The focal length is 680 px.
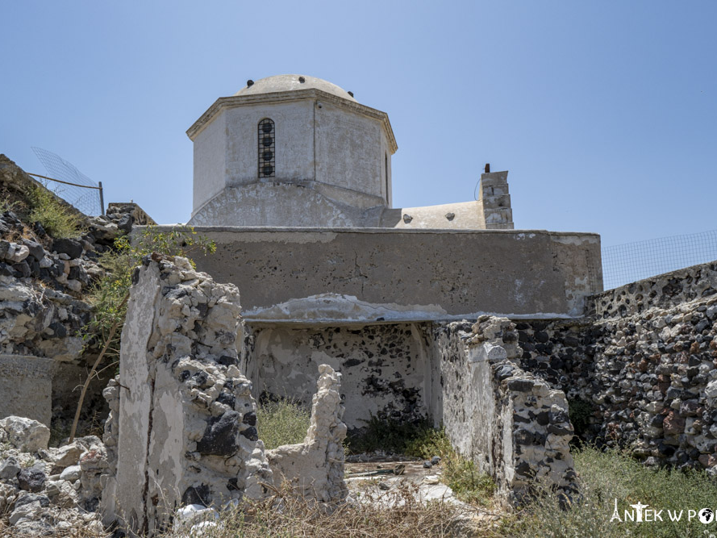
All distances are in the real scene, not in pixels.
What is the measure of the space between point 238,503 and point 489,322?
4.35 meters

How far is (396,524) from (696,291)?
5579 mm

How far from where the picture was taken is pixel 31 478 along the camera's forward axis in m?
6.64

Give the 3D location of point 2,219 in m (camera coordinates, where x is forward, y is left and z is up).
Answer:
(10.19, 5.26, 0.73)

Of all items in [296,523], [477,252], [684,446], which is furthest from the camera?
[477,252]

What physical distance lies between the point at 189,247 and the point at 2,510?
5472mm

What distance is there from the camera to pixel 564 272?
38.7 ft

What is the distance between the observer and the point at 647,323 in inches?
367

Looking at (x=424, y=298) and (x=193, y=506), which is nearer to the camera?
(x=193, y=506)

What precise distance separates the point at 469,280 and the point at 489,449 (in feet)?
14.4

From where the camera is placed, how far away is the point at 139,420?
536 centimetres

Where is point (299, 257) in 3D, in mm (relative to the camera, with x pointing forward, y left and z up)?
(11348, 978, 188)

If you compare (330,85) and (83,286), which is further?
(330,85)

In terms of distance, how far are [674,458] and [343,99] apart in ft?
39.5

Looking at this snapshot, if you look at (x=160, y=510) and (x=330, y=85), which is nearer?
(x=160, y=510)

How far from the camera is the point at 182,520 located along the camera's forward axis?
13.9ft

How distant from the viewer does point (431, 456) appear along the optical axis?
10094 millimetres

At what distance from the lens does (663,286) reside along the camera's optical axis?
30.7ft

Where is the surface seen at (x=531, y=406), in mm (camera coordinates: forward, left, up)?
(6854, -1750, -1389)

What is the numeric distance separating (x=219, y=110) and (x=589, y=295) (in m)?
10.5

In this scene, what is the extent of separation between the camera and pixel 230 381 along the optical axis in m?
5.12

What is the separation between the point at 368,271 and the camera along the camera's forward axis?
11.4 m

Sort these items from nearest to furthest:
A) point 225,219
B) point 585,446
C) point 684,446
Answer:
point 684,446, point 585,446, point 225,219
